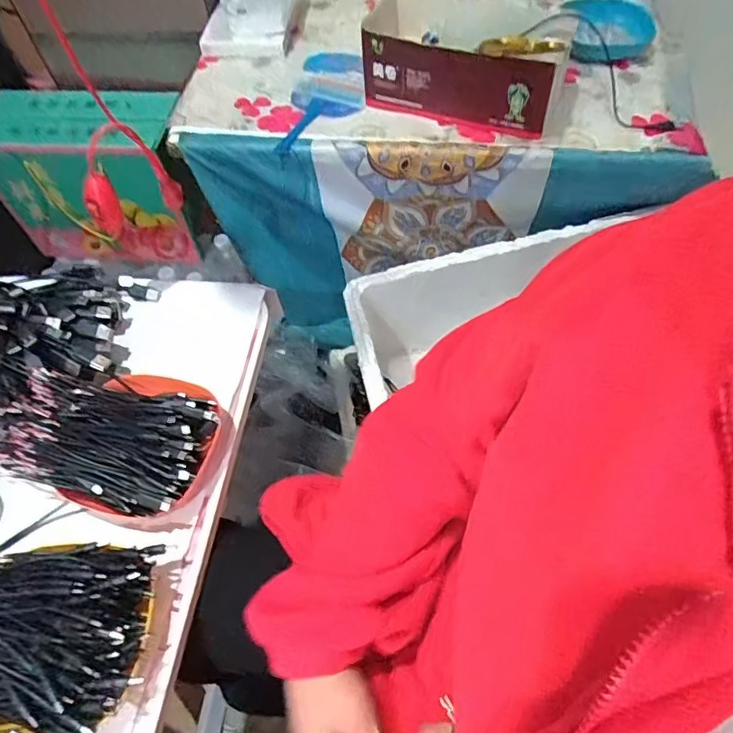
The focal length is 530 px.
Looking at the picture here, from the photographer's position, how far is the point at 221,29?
2.732 feet

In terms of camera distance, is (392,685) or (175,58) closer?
(392,685)

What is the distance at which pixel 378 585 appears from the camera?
0.39 meters

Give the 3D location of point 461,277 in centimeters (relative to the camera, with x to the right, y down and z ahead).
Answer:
(14.4, -12.7, 80.0)

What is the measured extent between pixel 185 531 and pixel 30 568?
11.4 cm

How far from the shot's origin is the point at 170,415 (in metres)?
0.47

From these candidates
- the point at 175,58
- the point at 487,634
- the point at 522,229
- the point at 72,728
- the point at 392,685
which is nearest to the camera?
the point at 487,634

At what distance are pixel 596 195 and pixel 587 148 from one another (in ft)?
0.24

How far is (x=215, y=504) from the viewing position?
46.8cm

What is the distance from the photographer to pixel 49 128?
0.92 metres

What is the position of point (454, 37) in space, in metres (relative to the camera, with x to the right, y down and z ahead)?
(0.122, -0.441, 0.764)

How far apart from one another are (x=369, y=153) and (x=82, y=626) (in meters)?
0.62

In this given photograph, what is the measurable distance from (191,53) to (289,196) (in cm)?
35.2

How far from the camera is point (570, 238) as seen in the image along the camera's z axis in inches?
30.73

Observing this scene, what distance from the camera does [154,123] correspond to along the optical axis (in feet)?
3.11

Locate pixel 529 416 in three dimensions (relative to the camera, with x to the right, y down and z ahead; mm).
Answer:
(81, 26, 254)

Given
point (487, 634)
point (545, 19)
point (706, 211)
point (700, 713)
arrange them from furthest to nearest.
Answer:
point (545, 19)
point (487, 634)
point (706, 211)
point (700, 713)

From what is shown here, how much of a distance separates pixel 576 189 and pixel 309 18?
50.7 cm

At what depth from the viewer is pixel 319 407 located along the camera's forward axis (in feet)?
2.84

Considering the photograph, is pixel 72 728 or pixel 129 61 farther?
pixel 129 61

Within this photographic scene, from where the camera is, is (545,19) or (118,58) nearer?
(545,19)

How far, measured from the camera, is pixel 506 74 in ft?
2.17

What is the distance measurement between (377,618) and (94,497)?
26.0 centimetres
